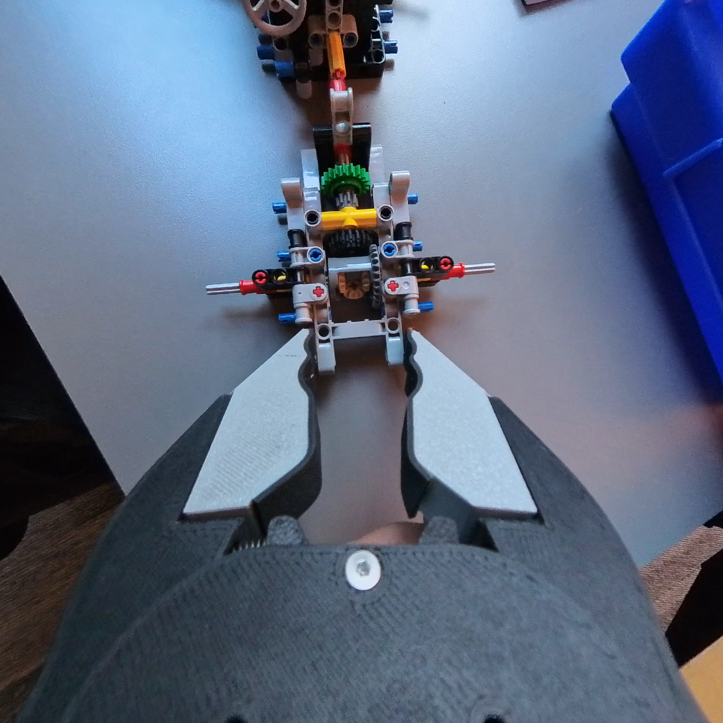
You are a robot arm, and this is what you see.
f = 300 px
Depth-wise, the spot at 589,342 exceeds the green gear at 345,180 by 3.7 centimeters.
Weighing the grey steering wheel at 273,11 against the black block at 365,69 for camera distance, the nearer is the grey steering wheel.
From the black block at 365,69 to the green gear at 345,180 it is 7.6 centimeters.
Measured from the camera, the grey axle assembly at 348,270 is 13.9 centimeters away.
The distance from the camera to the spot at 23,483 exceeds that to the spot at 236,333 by 12.5 centimeters.
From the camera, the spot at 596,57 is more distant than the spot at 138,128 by 2.7 centimeters.
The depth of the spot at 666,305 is 17.4 centimeters.
